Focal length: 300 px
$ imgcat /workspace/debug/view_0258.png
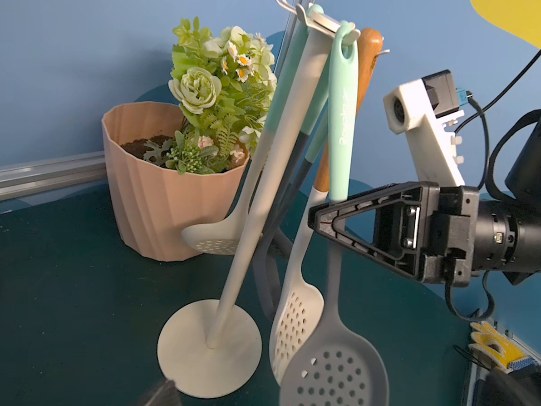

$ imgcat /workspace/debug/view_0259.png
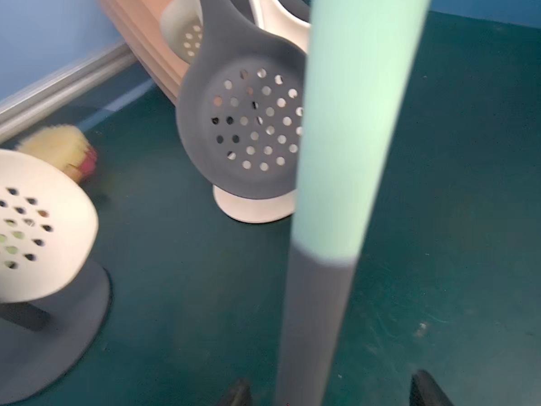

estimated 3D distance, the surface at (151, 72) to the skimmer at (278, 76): 33 centimeters
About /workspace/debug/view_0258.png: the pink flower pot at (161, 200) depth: 44 centimeters
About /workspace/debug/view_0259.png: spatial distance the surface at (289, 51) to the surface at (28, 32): 46 centimeters
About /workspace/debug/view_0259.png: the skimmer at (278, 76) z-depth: 21 centimeters
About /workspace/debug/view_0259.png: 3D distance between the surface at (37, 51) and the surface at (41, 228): 35 centimeters
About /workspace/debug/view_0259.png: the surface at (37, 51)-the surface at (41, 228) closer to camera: the surface at (41, 228)
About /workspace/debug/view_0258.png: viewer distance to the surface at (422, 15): 57 centimeters
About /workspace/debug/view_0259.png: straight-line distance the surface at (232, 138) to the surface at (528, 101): 39 centimeters
